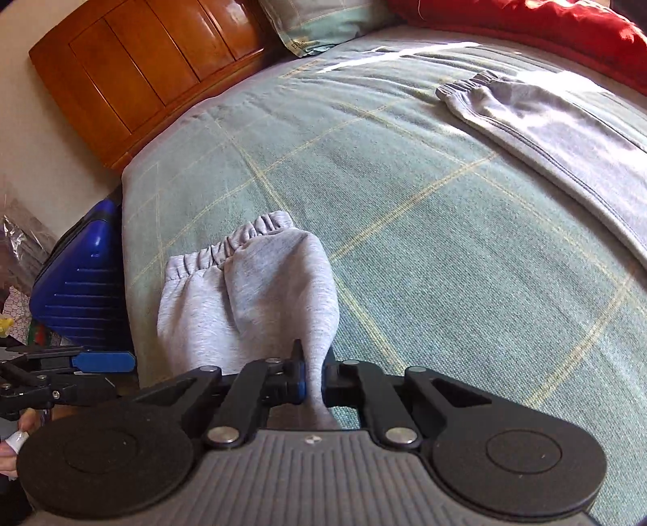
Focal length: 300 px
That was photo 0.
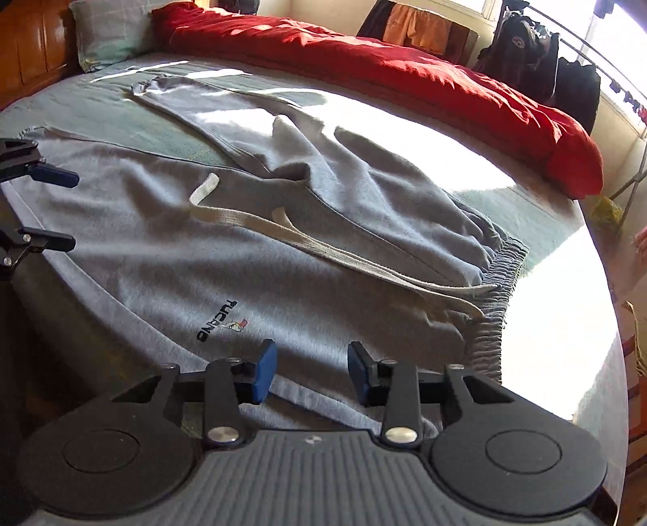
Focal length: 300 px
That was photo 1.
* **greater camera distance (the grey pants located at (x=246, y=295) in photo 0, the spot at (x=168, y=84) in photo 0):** spot at (x=168, y=84) in photo 0
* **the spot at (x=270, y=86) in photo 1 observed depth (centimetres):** 63.3
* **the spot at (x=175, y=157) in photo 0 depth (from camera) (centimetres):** 48.5
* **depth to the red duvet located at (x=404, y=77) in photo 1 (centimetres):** 64.5
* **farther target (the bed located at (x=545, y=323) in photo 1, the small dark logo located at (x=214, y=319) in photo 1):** bed
